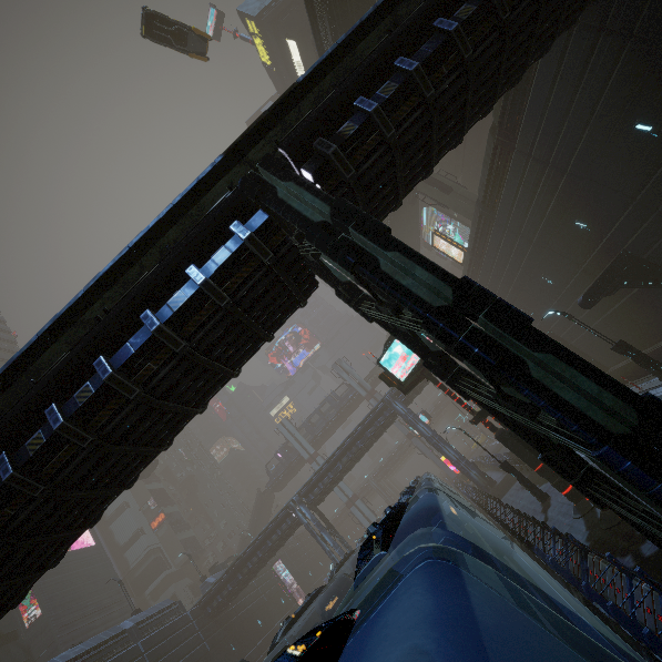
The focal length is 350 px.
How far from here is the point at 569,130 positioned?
15.7 m

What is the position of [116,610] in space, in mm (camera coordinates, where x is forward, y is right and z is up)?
(39117, -23966, -31256)

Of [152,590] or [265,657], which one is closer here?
[265,657]

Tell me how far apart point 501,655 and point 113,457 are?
8.08 metres

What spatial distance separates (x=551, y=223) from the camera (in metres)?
20.5

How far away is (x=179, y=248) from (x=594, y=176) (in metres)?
18.9

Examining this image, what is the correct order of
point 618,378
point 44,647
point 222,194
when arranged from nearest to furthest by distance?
1. point 222,194
2. point 618,378
3. point 44,647

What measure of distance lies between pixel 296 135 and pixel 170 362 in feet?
18.7

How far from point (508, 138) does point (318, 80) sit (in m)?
15.0

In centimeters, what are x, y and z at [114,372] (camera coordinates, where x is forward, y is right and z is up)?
(717, -440, -83)

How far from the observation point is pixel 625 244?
18288 mm

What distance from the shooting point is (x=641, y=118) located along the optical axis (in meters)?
13.7

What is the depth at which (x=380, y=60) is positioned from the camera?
8173 mm

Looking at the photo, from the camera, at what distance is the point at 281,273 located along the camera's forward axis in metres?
8.04

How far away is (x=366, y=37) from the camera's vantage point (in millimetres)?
8266

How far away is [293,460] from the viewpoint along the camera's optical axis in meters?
59.8

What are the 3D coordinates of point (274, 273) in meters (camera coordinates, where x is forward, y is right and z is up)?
(8.03, -1.28, 1.30)

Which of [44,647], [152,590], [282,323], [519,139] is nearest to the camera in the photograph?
[282,323]

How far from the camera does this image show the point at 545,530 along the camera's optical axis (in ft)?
42.7

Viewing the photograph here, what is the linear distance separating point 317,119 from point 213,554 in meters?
92.8

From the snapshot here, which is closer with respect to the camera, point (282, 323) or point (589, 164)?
point (282, 323)

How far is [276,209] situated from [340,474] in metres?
31.5

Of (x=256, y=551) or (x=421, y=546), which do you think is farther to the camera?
(x=256, y=551)
